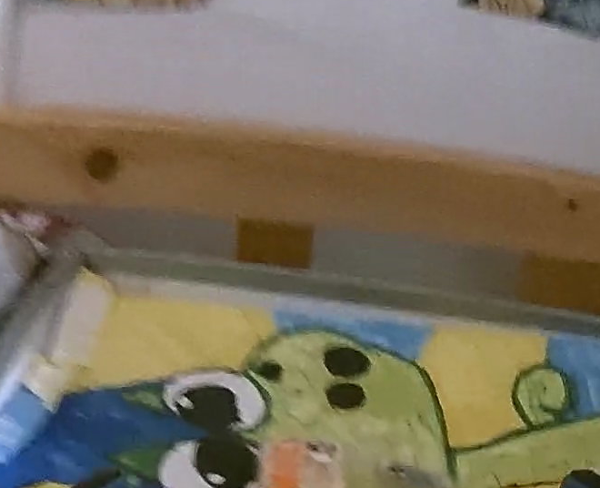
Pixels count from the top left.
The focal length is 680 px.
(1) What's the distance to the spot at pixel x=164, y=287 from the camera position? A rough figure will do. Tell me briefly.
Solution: Approximately 37 centimeters.
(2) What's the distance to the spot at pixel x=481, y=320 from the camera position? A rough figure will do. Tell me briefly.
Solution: Approximately 37 centimeters.
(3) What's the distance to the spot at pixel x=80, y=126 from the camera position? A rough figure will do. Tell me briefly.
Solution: Approximately 37 centimeters.
